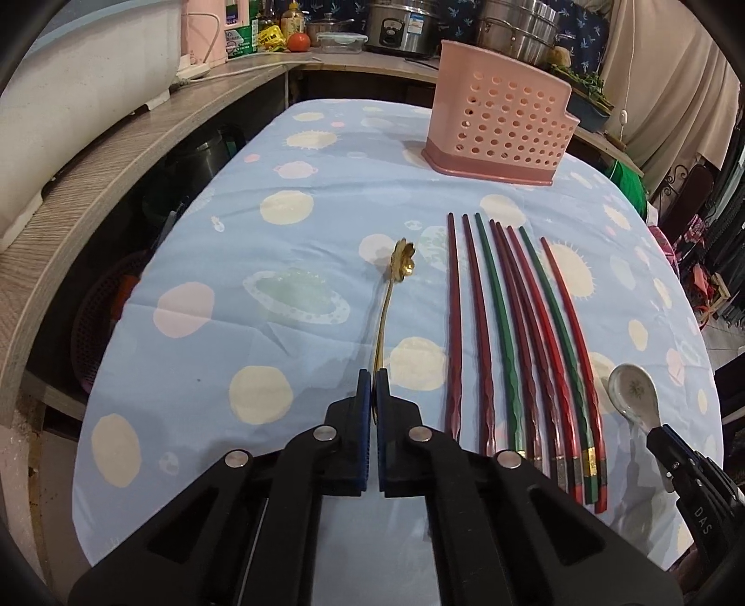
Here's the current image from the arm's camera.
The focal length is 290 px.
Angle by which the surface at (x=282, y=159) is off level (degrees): 0°
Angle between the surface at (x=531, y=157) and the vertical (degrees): 6°
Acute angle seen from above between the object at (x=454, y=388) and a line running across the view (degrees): 86°
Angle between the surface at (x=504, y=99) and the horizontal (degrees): 90°
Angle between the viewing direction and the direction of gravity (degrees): 34°
